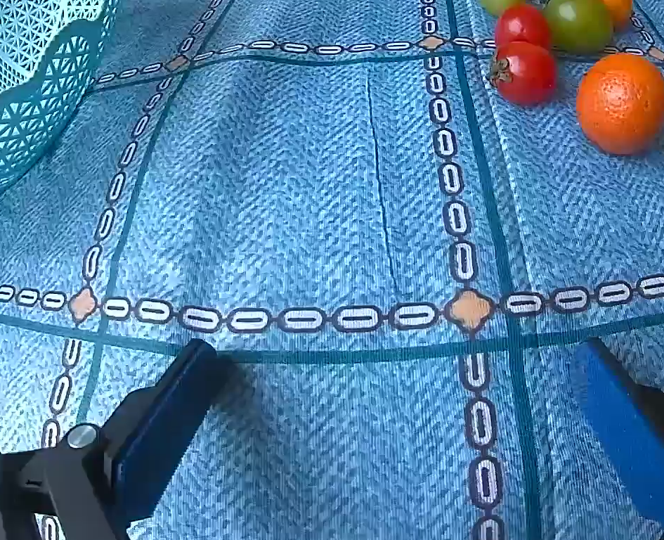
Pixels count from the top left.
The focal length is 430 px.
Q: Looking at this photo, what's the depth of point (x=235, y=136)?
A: 158mm
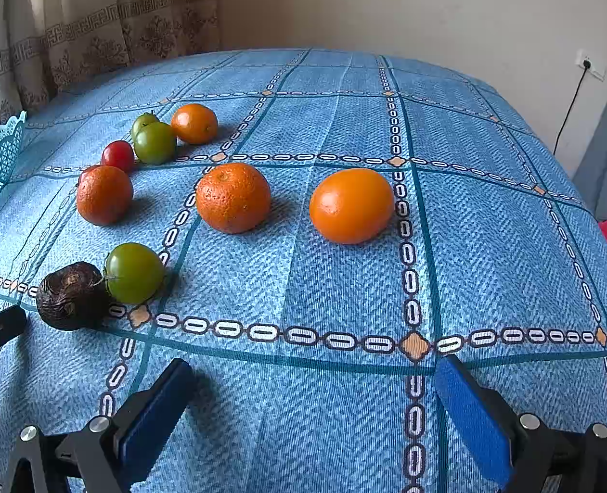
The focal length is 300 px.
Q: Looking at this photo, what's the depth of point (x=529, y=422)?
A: 52mm
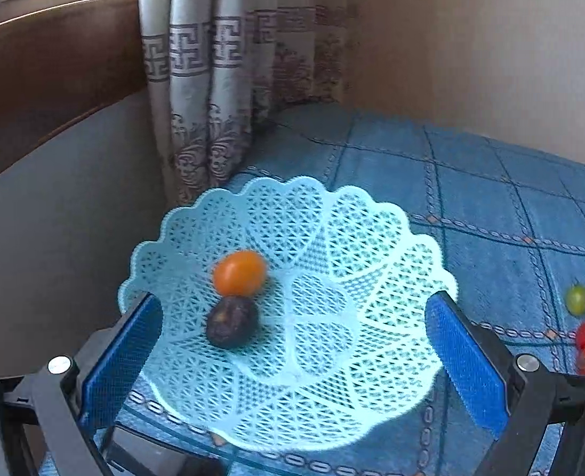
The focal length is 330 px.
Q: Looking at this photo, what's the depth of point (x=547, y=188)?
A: 391mm
